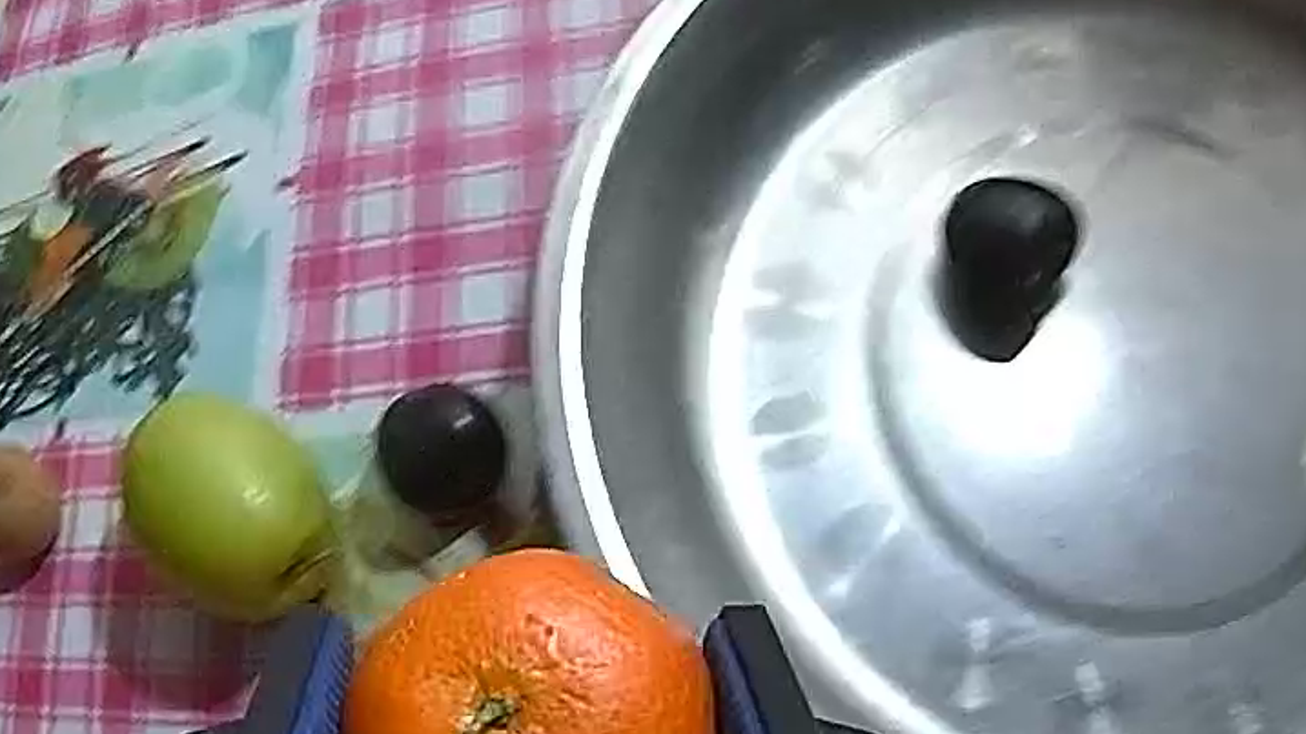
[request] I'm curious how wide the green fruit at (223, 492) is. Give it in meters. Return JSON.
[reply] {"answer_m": 0.050}
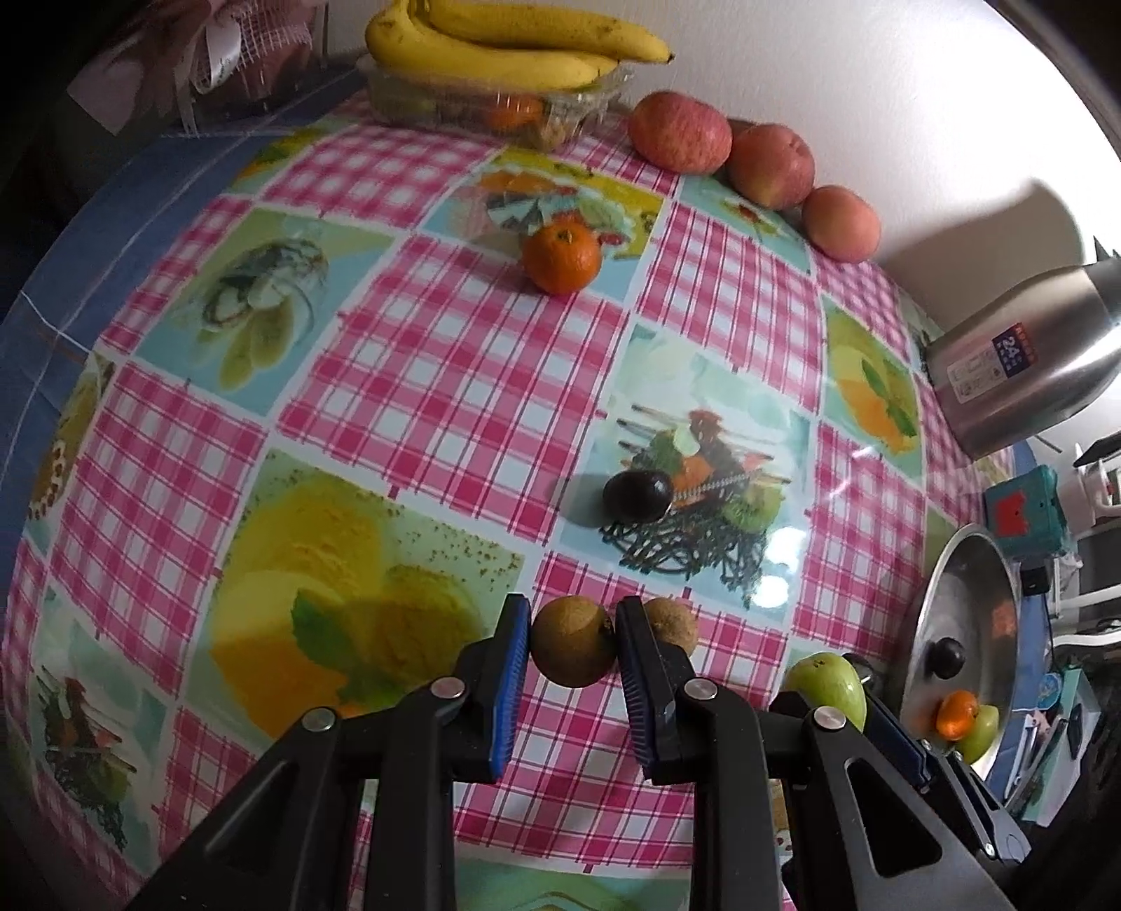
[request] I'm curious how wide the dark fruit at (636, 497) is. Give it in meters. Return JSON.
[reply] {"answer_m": 0.027}
